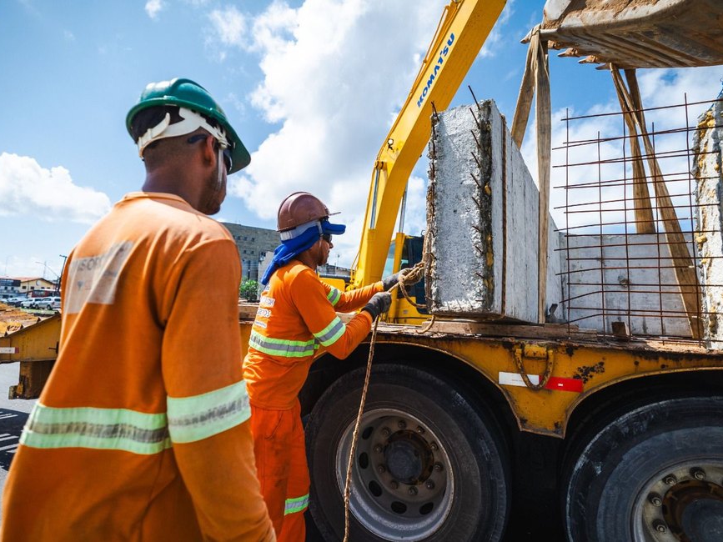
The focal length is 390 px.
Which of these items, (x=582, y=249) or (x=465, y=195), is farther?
(x=582, y=249)

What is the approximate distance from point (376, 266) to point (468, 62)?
2305 millimetres

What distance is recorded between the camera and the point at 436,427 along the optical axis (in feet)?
7.82

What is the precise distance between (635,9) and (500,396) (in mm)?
2424

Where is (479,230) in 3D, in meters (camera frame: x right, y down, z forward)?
(0.64, -0.22, 2.16)

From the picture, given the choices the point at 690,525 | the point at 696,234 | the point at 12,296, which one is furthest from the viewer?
the point at 12,296

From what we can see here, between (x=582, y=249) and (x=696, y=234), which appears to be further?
(x=582, y=249)

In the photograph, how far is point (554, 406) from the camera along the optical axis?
6.96 ft

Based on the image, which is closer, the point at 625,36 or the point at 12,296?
the point at 625,36

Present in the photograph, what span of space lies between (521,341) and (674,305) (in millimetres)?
2104

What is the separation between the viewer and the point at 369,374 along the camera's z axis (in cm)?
243

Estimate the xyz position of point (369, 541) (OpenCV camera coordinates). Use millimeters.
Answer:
(51, 1754, 2554)

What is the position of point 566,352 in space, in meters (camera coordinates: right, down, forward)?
(1.07, 0.43, 2.11)

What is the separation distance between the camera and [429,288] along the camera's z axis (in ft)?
7.63

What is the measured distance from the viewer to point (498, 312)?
2.14 metres

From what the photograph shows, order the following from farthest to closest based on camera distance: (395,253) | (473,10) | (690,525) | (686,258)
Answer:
(395,253), (473,10), (686,258), (690,525)

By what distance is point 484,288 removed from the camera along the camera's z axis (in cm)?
212

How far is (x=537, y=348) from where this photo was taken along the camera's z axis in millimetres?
2135

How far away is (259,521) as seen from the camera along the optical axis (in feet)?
3.08

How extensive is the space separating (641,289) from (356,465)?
9.50 feet

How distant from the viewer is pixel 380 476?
2690 millimetres

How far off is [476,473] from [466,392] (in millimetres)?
441

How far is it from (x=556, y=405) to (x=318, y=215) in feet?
6.04
